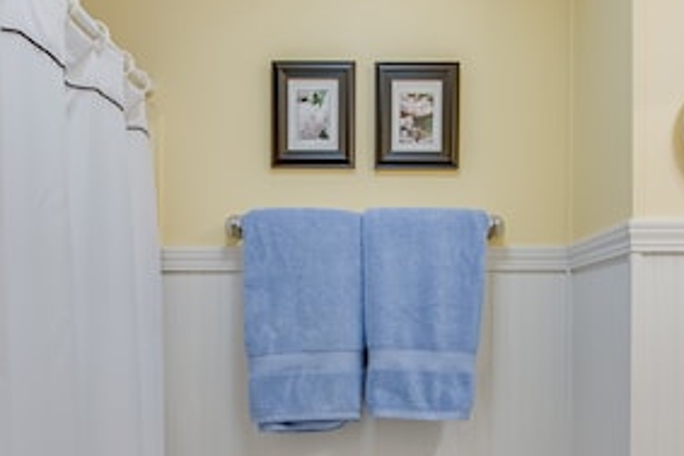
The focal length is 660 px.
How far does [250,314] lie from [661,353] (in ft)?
2.84

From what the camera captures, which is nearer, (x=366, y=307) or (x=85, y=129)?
(x=85, y=129)

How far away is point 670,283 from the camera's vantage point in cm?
114

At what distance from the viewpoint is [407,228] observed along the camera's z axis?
1.51m

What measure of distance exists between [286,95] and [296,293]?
48cm

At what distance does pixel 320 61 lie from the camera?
1.65m

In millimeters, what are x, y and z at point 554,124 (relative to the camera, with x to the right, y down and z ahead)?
(511, -240, 1597)

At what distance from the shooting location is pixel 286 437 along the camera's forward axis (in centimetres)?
155

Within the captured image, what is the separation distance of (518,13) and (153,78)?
0.89 metres

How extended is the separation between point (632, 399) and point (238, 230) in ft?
3.09

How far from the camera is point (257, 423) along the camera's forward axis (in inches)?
58.0

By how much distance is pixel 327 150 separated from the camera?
64.0 inches

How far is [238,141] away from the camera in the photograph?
166 cm

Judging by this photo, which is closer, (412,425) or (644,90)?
(644,90)

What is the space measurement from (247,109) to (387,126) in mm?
343

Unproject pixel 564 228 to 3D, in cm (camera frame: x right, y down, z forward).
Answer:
(53, 1, 156)

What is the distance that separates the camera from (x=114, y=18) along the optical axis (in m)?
1.73

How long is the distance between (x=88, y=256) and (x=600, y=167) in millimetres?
1007

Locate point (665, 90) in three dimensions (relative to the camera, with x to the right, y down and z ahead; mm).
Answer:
(578, -239, 1187)

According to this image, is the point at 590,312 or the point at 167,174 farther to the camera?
the point at 167,174

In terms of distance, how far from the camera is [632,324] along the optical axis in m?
1.14
